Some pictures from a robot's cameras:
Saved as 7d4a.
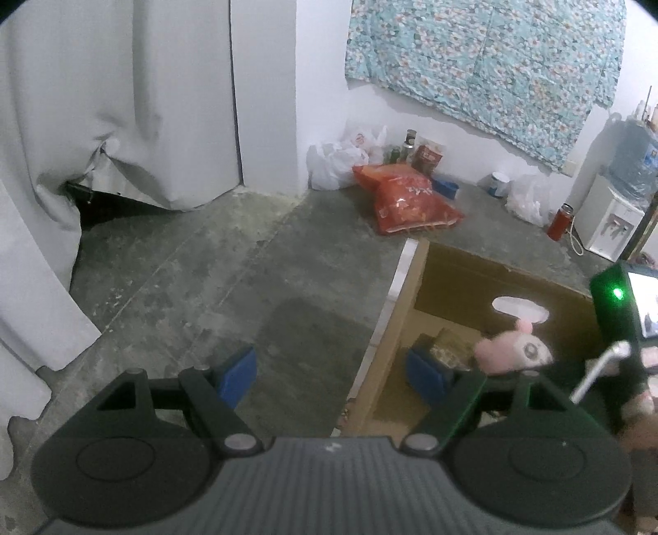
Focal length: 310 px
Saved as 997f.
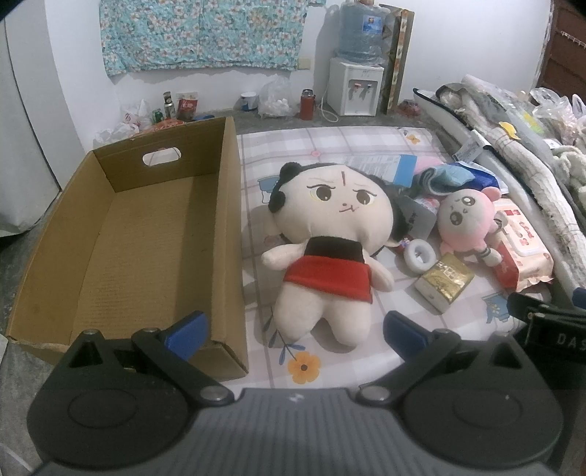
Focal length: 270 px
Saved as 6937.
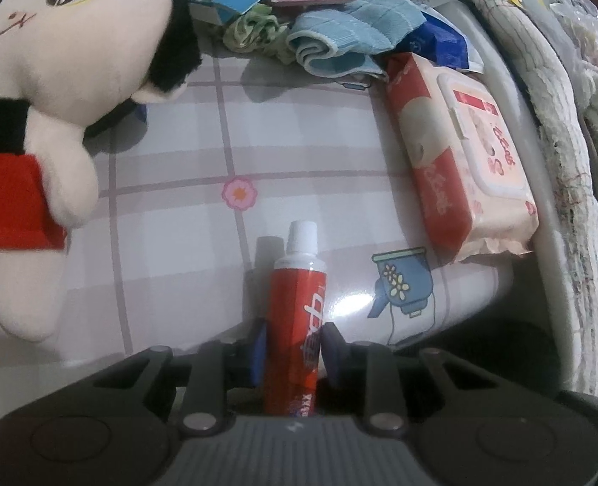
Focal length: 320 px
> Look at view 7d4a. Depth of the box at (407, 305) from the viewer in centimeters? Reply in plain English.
Estimated at 26.7 centimeters.
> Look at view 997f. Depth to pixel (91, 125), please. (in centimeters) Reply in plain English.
The camera is 109.0 centimeters from pixel (91, 125).
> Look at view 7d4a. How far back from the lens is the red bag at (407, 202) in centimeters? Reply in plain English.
The red bag at (407, 202) sits about 113.0 centimeters away.
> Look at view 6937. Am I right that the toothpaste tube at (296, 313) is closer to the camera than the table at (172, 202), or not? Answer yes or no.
yes
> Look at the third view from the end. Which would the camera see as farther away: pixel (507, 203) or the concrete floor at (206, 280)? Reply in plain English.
It's pixel (507, 203).
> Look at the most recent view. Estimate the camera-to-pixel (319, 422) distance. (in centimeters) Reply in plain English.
It's 6.0 centimeters away.
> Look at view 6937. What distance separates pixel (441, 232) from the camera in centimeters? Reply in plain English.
21.1 centimeters from the camera.
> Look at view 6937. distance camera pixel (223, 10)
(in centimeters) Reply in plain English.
It's roughly 16.9 centimeters from the lens.
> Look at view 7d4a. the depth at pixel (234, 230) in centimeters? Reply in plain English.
I'd estimate 116.6 centimeters.
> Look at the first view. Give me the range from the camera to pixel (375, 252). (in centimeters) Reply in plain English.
That's 111.0 centimeters.
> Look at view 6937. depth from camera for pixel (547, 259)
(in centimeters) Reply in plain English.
22.1 centimeters from the camera.
